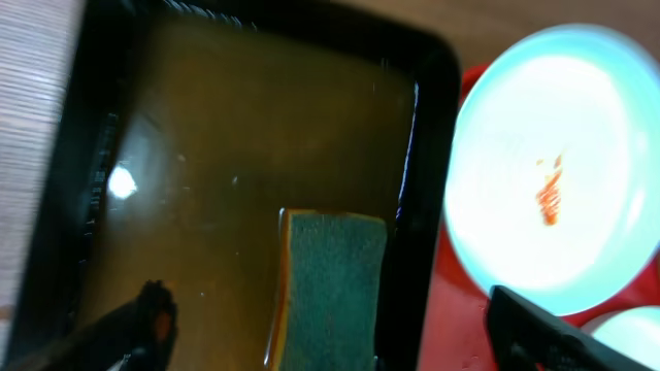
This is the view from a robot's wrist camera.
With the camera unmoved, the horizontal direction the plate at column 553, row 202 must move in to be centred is left.
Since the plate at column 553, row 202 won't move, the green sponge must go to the right in the image to meet it.
